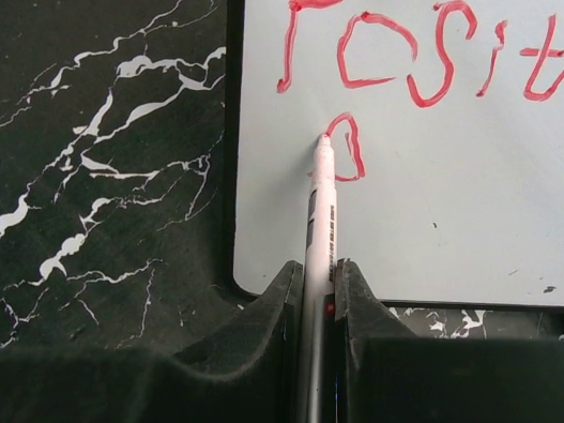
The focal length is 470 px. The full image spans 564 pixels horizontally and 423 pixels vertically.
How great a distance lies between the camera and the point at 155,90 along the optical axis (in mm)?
293

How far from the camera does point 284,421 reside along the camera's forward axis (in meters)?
0.089

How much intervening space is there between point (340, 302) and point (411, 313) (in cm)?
18.5

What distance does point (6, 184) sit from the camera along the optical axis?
275mm

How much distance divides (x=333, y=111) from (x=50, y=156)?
0.178 m

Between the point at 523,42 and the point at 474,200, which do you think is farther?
the point at 474,200

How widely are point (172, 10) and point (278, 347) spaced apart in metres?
0.275

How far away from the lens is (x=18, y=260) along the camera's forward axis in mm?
268

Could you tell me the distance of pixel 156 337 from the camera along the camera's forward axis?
10.46 inches

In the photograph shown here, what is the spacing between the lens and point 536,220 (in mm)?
214

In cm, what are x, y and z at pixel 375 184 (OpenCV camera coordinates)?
(4.2, -1.2, 20.5)

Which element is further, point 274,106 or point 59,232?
point 59,232

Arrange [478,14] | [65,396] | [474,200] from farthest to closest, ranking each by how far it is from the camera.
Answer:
[474,200] → [478,14] → [65,396]

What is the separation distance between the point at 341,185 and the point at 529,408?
18.0 cm

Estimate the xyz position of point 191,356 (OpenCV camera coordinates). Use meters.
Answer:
(-0.014, 0.023, 0.077)

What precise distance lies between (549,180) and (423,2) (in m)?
0.104

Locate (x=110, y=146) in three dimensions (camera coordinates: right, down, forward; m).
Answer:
(-0.098, -0.038, 0.284)

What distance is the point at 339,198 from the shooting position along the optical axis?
0.211m

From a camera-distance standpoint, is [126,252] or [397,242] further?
[126,252]

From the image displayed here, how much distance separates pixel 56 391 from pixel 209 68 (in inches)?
11.23

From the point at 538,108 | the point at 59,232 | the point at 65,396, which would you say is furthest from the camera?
the point at 59,232

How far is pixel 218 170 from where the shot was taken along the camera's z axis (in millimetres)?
288

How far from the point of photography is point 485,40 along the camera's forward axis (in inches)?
6.37
